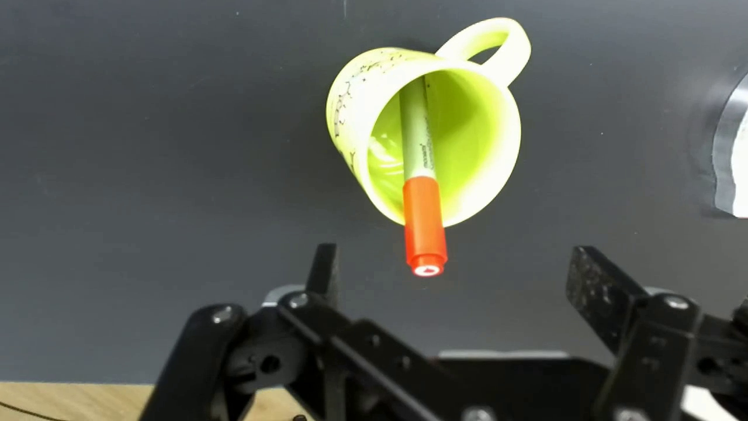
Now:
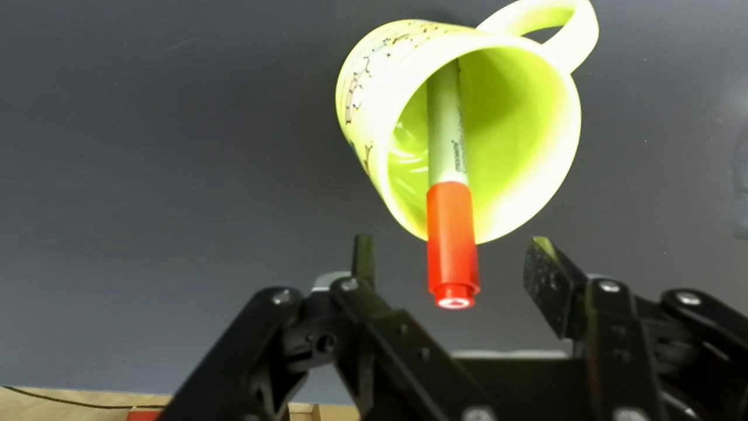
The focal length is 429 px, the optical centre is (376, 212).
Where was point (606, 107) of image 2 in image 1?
[562, 107]
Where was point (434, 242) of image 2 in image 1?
[409, 225]
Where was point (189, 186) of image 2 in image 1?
[209, 199]
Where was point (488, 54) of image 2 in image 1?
[446, 73]
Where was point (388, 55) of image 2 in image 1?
[363, 79]
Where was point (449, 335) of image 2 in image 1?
[444, 319]
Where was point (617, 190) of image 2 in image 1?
[582, 179]
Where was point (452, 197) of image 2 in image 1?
[421, 188]
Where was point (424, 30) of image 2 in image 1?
[391, 58]
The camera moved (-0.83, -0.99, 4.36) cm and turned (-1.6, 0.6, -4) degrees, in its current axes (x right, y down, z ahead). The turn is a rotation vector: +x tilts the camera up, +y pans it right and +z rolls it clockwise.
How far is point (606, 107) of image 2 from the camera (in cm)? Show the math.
Same point in image 1: (562, 107)
Lens distortion: small
Corrected for the turn = (562, 107) rotated by (1.6, -0.6, 4) degrees = (565, 108)
Parallax in x = 565 - 606 = -41 px
Pixels from centre = 565 - 376 = 189 px
Depth = (focal length * move right - pixels from centre * move ahead) / parallax = (429 * (-0.83) - 189 * 4.36) / (-41) = (-356.07 - 824.04) / (-41) = -1180.11 / (-41) = 28.8 cm
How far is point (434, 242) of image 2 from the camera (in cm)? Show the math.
Same point in image 1: (409, 225)
Lens distortion: small
Corrected for the turn = (409, 225) rotated by (1.6, -0.6, 4) degrees = (404, 215)
Parallax in x = 404 - 434 = -30 px
Pixels from centre = 404 - 376 = 28 px
Depth = (focal length * move right - pixels from centre * move ahead) / parallax = (429 * (-0.83) - 28 * 4.36) / (-30) = (-356.07 - 122.08) / (-30) = -478.15 / (-30) = 15.9 cm
